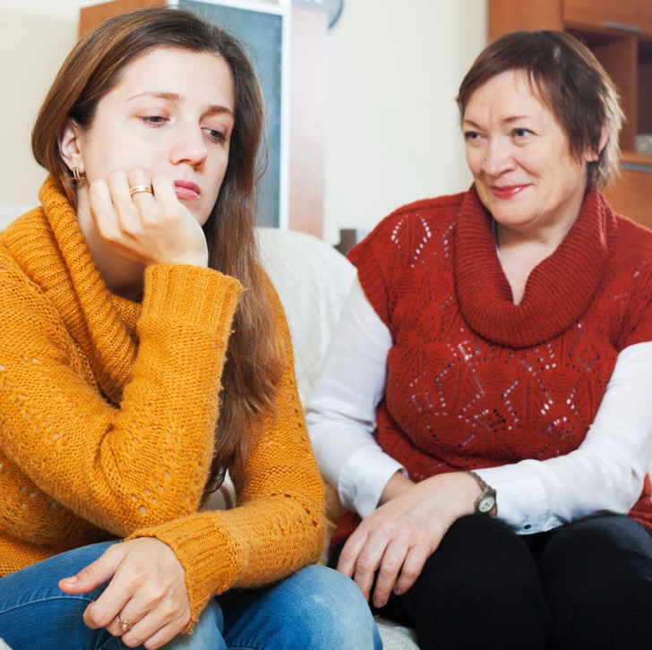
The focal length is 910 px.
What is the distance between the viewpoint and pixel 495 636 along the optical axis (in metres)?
1.03

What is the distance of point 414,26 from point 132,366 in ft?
7.82

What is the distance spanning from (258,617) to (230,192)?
553mm

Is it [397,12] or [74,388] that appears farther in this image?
[397,12]

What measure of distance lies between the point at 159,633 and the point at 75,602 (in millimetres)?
107

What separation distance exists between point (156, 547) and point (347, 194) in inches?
91.2

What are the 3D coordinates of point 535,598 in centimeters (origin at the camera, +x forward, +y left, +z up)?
(107, -25, -32)

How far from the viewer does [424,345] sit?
54.9 inches

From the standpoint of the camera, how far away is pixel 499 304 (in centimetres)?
136

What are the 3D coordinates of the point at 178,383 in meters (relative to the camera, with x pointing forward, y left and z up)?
(0.91, 0.15, -0.06)

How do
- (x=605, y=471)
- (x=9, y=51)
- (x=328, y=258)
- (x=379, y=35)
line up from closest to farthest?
1. (x=605, y=471)
2. (x=328, y=258)
3. (x=9, y=51)
4. (x=379, y=35)

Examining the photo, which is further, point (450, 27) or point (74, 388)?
point (450, 27)

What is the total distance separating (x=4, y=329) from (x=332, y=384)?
25.5 inches

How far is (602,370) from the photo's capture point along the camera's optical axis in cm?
133

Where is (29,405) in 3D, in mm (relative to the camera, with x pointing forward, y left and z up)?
(884, 288, -78)

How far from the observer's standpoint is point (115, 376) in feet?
3.38

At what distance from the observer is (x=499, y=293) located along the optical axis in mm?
1392

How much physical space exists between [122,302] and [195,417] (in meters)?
0.23

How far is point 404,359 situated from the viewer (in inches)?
55.6

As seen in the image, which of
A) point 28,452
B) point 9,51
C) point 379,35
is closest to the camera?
point 28,452

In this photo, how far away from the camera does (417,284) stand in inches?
56.8

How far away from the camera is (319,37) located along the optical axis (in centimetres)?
251

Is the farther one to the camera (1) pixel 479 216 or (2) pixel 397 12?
(2) pixel 397 12
